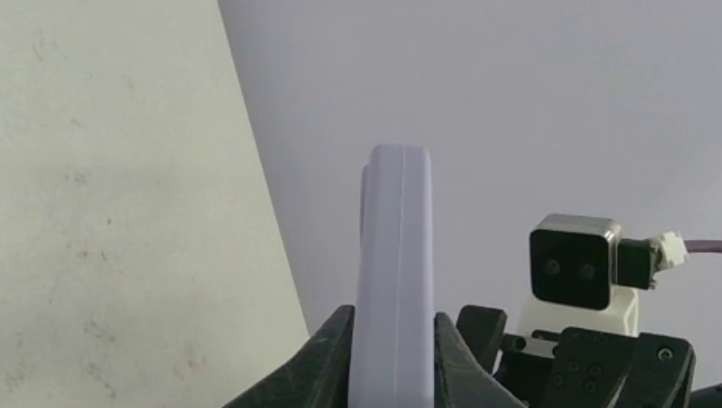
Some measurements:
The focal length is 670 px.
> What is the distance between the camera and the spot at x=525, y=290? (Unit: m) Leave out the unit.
0.775
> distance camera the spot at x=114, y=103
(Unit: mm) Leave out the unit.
548
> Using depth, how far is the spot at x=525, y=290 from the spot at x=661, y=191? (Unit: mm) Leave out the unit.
193
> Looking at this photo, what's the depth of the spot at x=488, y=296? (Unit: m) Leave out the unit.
0.785
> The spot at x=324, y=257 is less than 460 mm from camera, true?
No.
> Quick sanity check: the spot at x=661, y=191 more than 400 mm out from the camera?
Yes.
